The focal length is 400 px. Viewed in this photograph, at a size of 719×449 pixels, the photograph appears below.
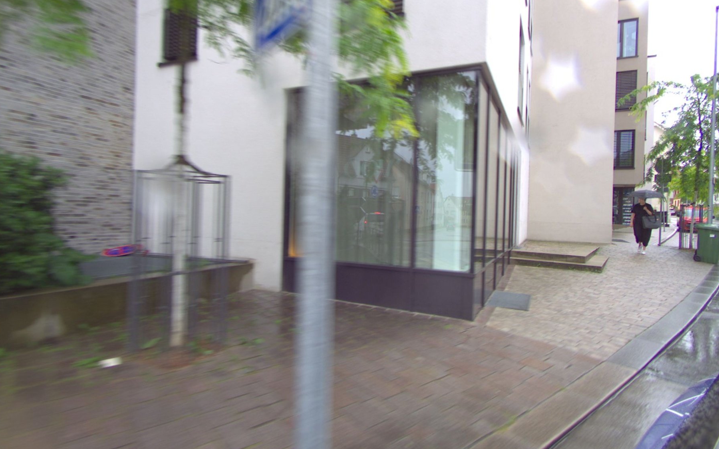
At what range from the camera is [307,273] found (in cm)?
636

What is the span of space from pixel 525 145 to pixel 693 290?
22.0 feet

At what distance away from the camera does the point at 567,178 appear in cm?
1514

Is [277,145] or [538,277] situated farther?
[538,277]

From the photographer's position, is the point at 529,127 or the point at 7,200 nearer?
the point at 7,200

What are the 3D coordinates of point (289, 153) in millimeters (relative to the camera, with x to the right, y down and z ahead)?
(-1136, -1129, 6464)

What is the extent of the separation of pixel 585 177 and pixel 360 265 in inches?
494

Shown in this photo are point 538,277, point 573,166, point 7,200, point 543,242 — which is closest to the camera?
point 7,200

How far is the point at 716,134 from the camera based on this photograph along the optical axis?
15.1 m

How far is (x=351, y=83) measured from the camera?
1773mm

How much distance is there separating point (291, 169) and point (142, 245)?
136 inches

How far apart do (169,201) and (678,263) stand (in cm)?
1271

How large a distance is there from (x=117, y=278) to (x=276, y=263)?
2389 millimetres

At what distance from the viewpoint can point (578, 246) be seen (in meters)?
12.4

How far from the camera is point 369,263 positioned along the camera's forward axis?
19.3ft

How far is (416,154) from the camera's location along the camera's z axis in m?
5.51

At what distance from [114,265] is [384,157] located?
4.39 metres

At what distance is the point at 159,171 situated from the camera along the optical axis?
3562mm

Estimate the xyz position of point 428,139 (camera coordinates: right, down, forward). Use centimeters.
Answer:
(103, -123, 589)

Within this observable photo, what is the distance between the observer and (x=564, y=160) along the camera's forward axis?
15.2 meters

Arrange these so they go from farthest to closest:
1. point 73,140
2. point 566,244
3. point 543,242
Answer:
point 543,242 > point 566,244 > point 73,140

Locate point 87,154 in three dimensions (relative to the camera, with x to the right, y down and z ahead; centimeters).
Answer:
(-497, -123, 723)

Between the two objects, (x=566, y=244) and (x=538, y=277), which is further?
(x=566, y=244)
